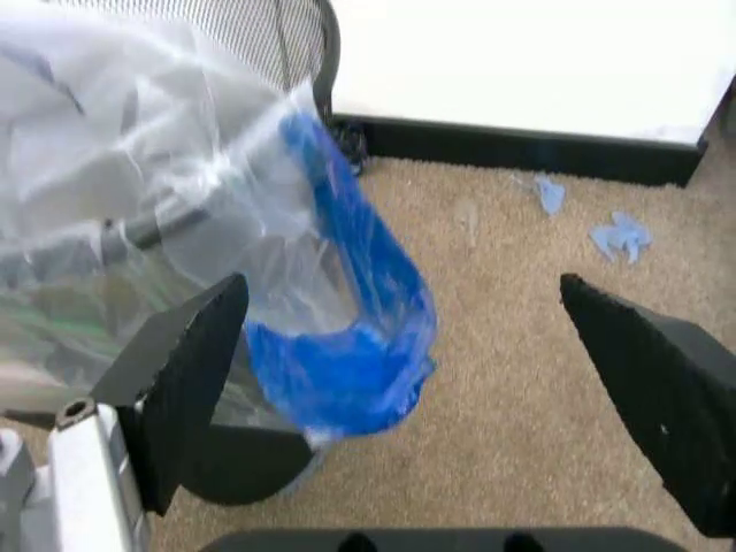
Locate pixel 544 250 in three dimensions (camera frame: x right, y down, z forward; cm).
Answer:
(23.3, -2.8, 47.7)

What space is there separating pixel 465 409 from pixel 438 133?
1.003 feet

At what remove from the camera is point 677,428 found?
7.7 cm

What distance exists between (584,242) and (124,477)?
0.535 metres

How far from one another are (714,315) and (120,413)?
571 millimetres

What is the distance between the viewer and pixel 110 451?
61 mm

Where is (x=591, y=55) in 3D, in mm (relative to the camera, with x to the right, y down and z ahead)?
(281, -206, 452)

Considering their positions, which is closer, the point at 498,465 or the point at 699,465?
the point at 699,465

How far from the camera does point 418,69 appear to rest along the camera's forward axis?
1.636ft

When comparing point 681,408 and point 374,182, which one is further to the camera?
point 374,182

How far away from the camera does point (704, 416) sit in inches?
2.77

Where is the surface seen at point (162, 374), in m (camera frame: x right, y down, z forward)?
(-0.040, 0.014, 0.074)

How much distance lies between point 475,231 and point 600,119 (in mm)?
205

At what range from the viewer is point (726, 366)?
0.073 metres

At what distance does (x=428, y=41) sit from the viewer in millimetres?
476

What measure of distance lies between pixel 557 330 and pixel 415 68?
1.005ft

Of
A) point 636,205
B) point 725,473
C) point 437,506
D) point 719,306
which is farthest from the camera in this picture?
point 636,205

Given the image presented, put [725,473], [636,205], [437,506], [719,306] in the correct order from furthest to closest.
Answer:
[636,205] > [719,306] > [437,506] > [725,473]

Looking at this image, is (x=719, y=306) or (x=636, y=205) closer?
(x=719, y=306)

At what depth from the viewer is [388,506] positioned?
0.336 metres

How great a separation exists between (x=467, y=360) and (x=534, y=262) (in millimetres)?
146

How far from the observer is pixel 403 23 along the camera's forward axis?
0.467 metres

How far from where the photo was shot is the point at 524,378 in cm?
39.1
